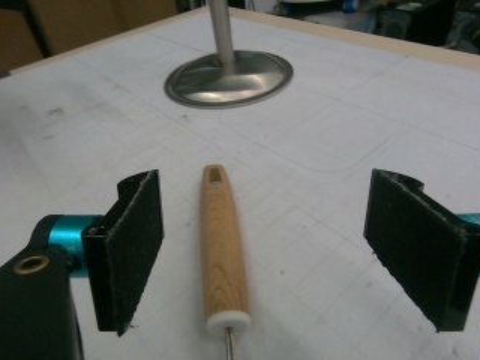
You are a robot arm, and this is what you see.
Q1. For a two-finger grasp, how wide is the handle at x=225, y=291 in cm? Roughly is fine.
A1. approx. 2 centimetres

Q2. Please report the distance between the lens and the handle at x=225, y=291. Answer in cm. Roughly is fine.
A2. approx. 15 centimetres

